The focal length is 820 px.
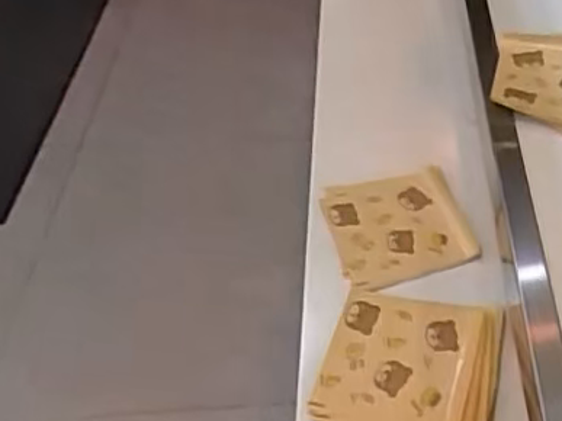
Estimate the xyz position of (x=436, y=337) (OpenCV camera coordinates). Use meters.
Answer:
(0.152, 0.125, 0.807)

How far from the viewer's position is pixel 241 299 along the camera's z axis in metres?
2.110

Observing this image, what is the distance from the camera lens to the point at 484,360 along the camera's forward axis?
30.91 inches

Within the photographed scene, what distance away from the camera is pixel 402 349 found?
80.5cm

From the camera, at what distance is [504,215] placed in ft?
2.837

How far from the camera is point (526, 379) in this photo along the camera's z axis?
77.2 cm

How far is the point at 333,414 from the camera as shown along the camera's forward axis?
0.768 metres

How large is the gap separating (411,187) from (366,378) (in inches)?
10.15

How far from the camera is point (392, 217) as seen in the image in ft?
3.057

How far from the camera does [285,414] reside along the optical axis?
5.628 ft

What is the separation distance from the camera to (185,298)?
7.214ft

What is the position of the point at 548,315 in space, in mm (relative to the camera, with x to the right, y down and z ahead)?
(272, 110, 820)

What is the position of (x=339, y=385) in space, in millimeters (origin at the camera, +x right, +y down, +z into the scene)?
(57, 160, 781)
